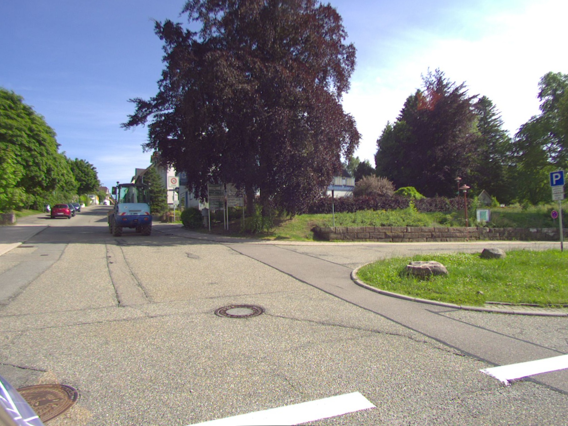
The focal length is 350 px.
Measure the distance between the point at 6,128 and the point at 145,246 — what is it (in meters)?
25.0

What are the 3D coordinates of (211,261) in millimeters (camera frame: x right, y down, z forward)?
(-2030, 1311, 9845)

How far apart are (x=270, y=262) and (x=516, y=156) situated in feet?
219

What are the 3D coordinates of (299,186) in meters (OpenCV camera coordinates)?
(0.77, -1.30, 17.85)

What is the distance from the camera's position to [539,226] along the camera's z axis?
26.1 metres

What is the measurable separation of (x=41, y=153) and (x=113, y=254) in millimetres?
27456

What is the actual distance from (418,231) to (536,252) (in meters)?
9.76

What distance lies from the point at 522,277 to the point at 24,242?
16.1 meters

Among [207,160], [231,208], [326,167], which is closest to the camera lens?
[326,167]

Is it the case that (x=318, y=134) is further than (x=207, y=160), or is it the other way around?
(x=207, y=160)

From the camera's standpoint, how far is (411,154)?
188 ft

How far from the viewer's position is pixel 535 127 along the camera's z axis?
58.5m

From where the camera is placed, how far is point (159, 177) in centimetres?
4754

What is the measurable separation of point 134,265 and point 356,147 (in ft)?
50.6

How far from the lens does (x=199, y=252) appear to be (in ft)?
38.1

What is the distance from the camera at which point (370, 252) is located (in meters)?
12.0

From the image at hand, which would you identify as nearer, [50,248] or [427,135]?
[50,248]

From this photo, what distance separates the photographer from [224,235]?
59.9 ft

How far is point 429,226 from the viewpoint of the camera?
21.1 m

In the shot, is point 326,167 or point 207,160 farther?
point 207,160

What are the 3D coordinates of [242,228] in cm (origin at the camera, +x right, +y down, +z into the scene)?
(-226, 80, 1920)

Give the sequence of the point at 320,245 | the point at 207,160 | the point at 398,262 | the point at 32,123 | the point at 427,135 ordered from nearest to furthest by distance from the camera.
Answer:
the point at 398,262 < the point at 320,245 < the point at 207,160 < the point at 32,123 < the point at 427,135

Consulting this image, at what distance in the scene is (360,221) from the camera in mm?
20047
